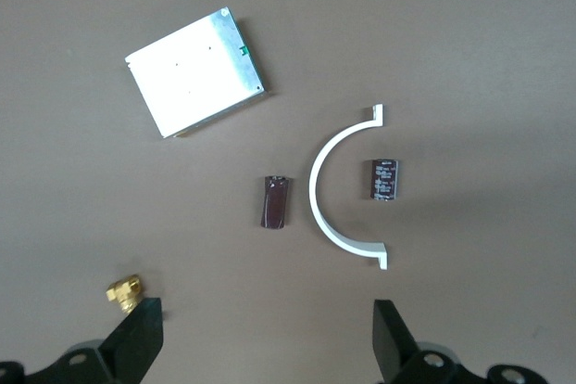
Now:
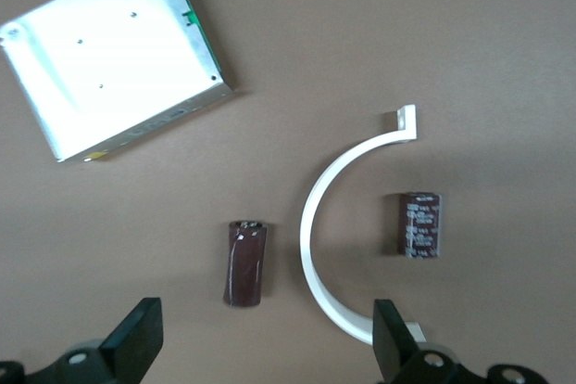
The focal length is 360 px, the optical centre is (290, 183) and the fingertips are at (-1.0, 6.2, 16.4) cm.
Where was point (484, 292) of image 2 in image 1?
[426, 223]
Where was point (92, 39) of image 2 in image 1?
[181, 64]
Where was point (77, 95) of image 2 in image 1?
[171, 99]
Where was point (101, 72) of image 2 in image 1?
[186, 85]
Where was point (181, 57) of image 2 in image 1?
[238, 75]
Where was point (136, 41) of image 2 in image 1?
[210, 65]
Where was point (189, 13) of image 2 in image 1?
[243, 47]
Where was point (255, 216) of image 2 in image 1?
[280, 173]
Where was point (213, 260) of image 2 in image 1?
[254, 200]
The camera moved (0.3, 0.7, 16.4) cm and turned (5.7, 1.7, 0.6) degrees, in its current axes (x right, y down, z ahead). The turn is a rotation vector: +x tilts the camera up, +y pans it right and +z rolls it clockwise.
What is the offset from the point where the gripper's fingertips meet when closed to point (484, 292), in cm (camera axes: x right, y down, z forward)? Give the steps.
In image 1: (426, 223)
Lens distortion: small
With the camera's turn undone = (426, 223) rotated by (-5.7, -1.7, -0.6) degrees = (417, 258)
Shift in x = 417 − 484 = -67 px
Pixels from centre = 417 − 290 = 127 px
Depth = (focal length × move right − pixels from centre × move ahead) / shift = (360 × 0.3 − 127 × 16.4) / (-67) = (108 − 2082.8) / (-67) = -1974.8 / (-67) = 29.5 cm
Right of the camera ≈ 16.2 cm
Down from the camera ≈ 9.0 cm
From the fingertips = (right, down, depth) − fingertips = (16.2, 9.0, 29.5) − (-1.0, 6.2, 16.4) = (17.2, 2.8, 13.1) cm
Would the fingertips close on that exact spot? no
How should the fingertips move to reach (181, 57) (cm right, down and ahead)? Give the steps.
In image 1: (238, 75)
Lens distortion: small
With the camera's turn undone = (238, 75) rotated by (-5.7, -1.7, -0.6) degrees = (228, 113)
Shift in y = 113 − 57 = 56 px
Pixels from centre = 113 − 183 = -70 px
Depth = (focal length × move down − pixels from centre × move ahead) / shift = (360 × 0.7 − (-70) × 16.4) / 56 = (252 − (-1148)) / 56 = 1400 / 56 = 25.0 cm
Right of the camera = (x − centre x) × depth / focal length = (181 − 290) × 25.0 / 360 = -7.6 cm
Down from the camera = (y − centre y) × depth / focal length = (57 − 183) × 25.0 / 360 = -8.8 cm
From the fingertips = (right, down, depth) − fingertips = (-7.6, -8.8, 25.0) − (-1.0, 6.2, 16.4) = (-6.6, -15.0, 8.6) cm
Would the fingertips close on that exact spot? no
